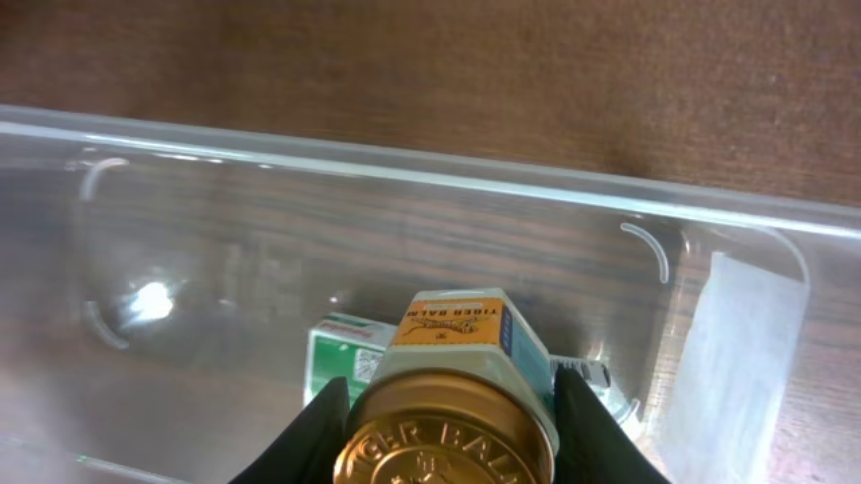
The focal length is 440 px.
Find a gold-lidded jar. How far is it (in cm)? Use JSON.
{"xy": [440, 429], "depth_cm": 6.8}
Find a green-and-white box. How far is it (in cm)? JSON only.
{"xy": [347, 338], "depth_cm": 18.1}
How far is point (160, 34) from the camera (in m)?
0.205
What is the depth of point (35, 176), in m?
0.228
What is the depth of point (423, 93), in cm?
19.1
